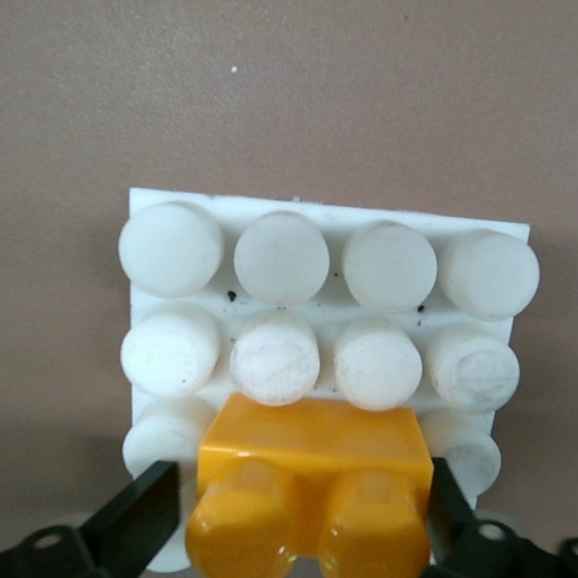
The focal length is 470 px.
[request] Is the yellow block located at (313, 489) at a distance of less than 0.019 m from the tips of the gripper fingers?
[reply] No.
